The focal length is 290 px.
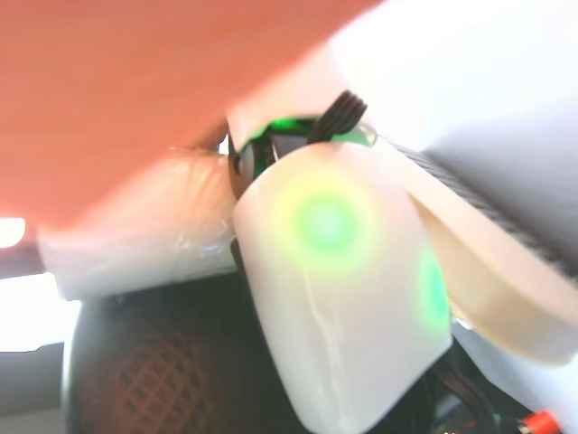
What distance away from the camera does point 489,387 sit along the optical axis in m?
0.593
